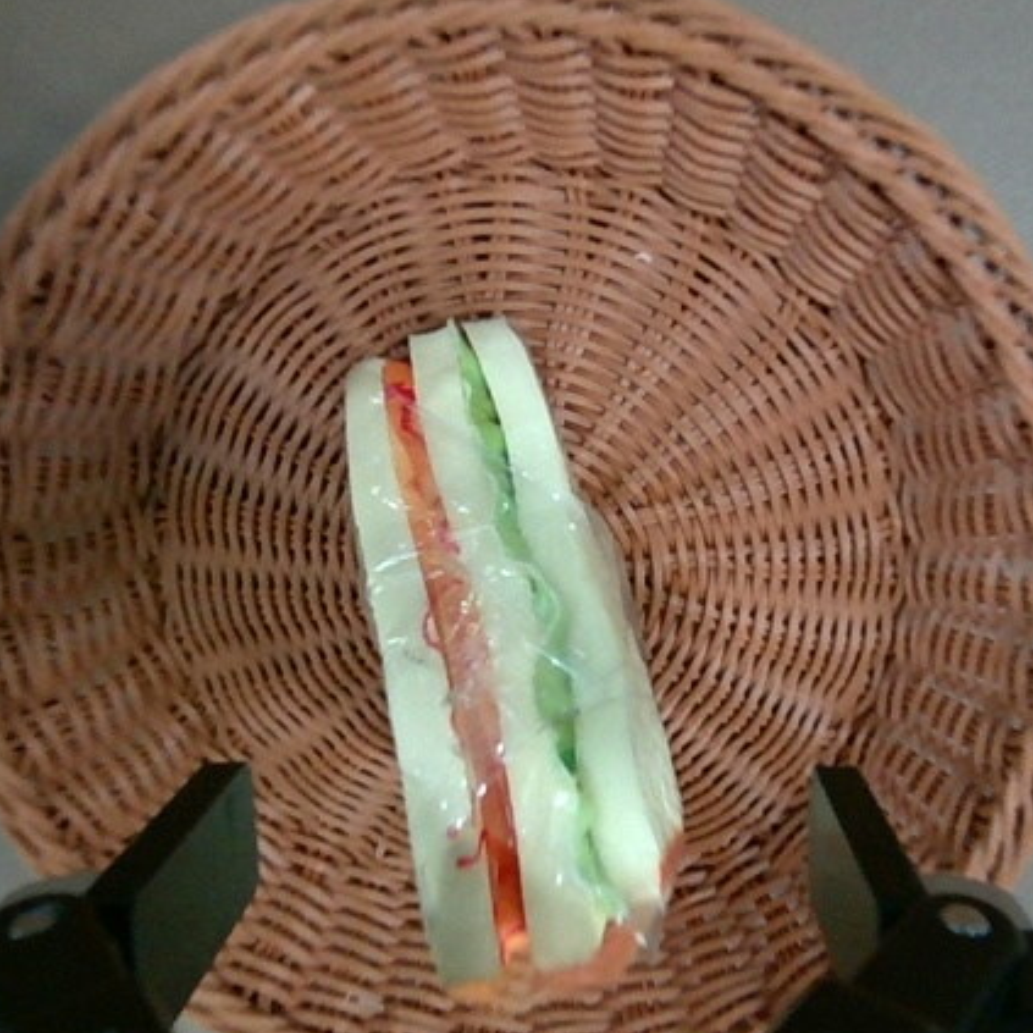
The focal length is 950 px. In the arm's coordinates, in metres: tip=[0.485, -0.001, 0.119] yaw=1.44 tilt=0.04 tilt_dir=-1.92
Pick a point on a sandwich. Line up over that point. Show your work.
Sandwich: pixel (509, 685)
Where the gripper would land: (551, 728)
Error right in the image ≈ -0.009 m
Error up in the image ≈ 0.006 m
Image right, in the arm's axes = (cos(yaw), sin(yaw)) = (cos(1.44), sin(1.44)) = (0.130, 0.991)
Image up, in the arm's axes = (-sin(yaw), cos(yaw)) = (-0.991, 0.130)
Move = error right × image right + error up × image up = -0.009 × (0.130, 0.991) + 0.006 × (-0.991, 0.130) = (-0.007, -0.008) m
Target = tip + move = (0.485, -0.001) + (-0.007, -0.008) = (0.478, -0.009) m
Length of the move = √((-0.007)² + (-0.008)²) = 0.011 m
Lined up already (within 0.02 m)? 0.011 < 0.02, so yes
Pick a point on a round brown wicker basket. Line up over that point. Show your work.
Round brown wicker basket: pixel (848, 367)
Where the gripper would land: (551, 728)
Error right in the image ≈ 0.074 m
Error up in the image ≈ 0.065 m
Image right, in the arm's axes = (cos(yaw), sin(yaw)) = (cos(1.44), sin(1.44)) = (0.130, 0.991)
Image up, in the arm's axes = (-sin(yaw), cos(yaw)) = (-0.991, 0.130)
Move = error right × image right + error up × image up = 0.074 × (0.130, 0.991) + 0.065 × (-0.991, 0.130) = (-0.055, 0.082) m
Target = tip + move = (0.485, -0.001) + (-0.055, 0.082) = (0.430, 0.081) m
Length of the move = √((-0.055)² + 0.082²) = 0.099 m
Lined up already (within 0.02 m)? 0.099 ≥ 0.02, so no
